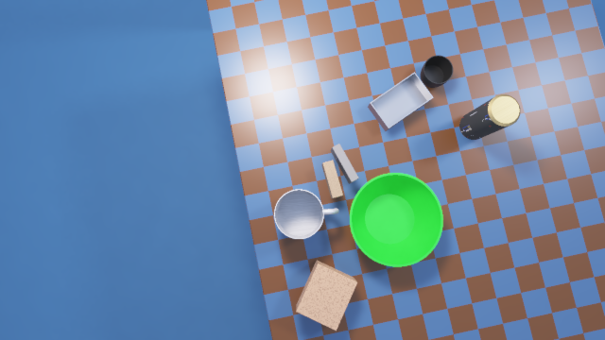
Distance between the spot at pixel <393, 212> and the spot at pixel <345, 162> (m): 0.136
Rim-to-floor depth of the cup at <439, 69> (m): 0.038
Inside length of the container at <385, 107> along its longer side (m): 0.100
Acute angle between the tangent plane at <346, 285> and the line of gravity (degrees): 90
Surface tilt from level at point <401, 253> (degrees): 57
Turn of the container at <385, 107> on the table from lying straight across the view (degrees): 35
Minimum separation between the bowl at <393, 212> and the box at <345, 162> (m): 0.017
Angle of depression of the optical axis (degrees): 84
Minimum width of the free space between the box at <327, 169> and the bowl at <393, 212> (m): 0.022
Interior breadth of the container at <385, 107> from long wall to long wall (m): 0.056
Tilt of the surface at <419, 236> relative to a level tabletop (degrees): 53
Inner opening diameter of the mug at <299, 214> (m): 0.082
